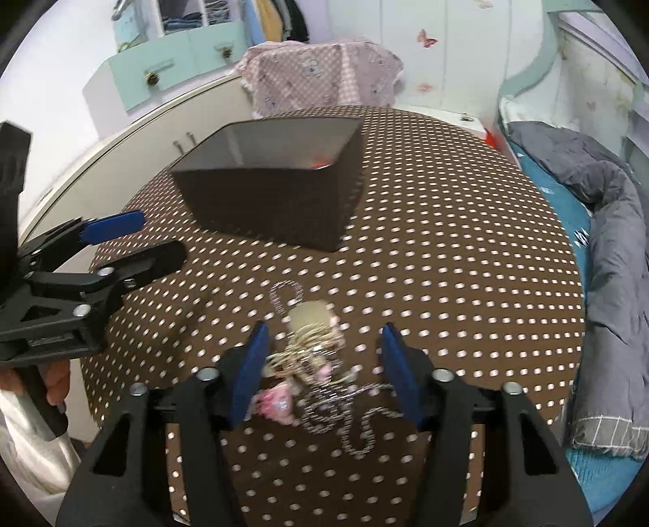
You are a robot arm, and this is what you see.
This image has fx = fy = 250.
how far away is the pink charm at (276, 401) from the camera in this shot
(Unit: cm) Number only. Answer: 11.0
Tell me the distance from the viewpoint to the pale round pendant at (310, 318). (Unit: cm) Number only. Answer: 13.6
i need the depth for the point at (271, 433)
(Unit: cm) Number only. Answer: 10.6
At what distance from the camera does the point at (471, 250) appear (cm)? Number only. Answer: 16.5
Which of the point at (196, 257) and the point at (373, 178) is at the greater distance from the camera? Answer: point at (373, 178)
